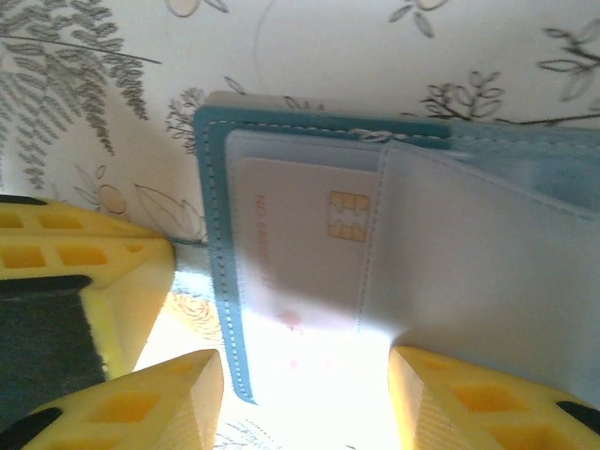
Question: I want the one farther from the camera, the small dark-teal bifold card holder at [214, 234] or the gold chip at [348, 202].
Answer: The small dark-teal bifold card holder.

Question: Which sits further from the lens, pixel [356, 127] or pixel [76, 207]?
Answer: Pixel [76, 207].

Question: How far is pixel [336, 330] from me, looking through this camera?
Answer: Approximately 3.8 in.

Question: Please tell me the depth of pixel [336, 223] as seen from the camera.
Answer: Approximately 3.2 in.

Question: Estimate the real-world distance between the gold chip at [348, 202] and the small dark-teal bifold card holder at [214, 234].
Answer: Approximately 1.6 in.

